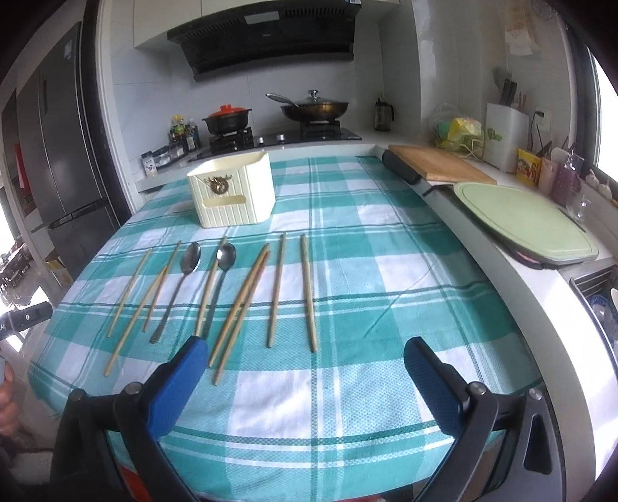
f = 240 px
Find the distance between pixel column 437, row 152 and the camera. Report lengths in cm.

About 60.6 centimetres.

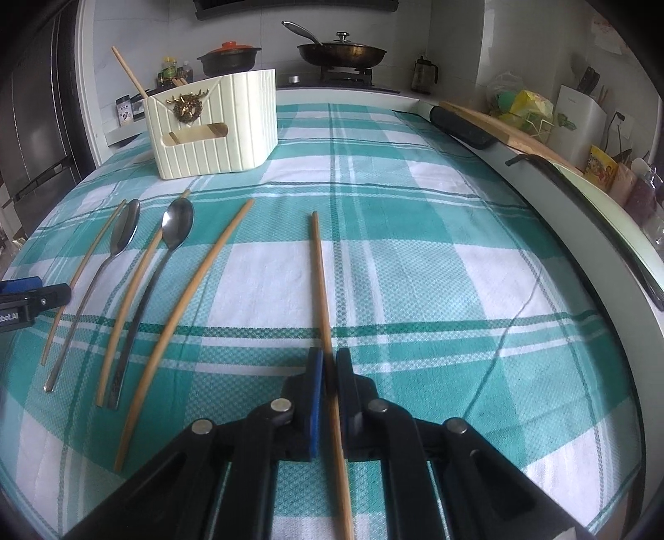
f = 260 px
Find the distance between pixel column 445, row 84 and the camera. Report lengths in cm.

About 70.1 centimetres.

